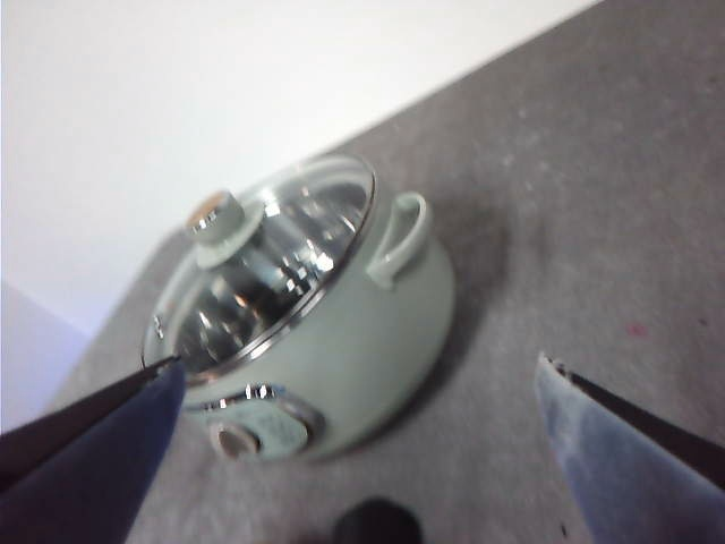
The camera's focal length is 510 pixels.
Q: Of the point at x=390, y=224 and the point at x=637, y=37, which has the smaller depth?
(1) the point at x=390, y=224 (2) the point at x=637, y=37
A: (1) the point at x=390, y=224
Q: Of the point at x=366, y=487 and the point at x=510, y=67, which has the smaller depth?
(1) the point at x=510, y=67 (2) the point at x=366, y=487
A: (2) the point at x=366, y=487
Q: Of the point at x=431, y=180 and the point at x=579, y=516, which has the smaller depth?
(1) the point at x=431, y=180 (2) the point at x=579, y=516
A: (2) the point at x=579, y=516
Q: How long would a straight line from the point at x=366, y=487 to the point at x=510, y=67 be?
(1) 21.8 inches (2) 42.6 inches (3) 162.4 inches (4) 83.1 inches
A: (1) 21.8 inches
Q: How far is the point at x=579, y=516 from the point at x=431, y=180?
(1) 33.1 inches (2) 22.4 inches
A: (2) 22.4 inches
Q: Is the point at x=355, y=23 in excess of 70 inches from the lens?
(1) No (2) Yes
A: (1) No
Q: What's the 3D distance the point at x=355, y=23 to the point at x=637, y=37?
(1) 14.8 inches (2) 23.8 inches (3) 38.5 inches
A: (1) 14.8 inches
